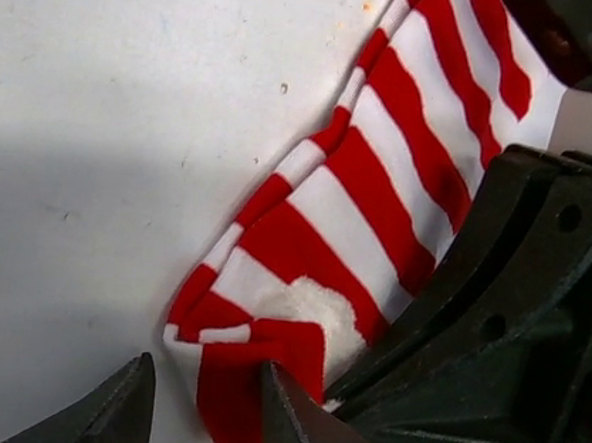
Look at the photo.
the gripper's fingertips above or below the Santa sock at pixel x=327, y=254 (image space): below
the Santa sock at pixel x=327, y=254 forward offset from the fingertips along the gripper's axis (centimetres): 3.9
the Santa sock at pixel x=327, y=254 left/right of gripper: right
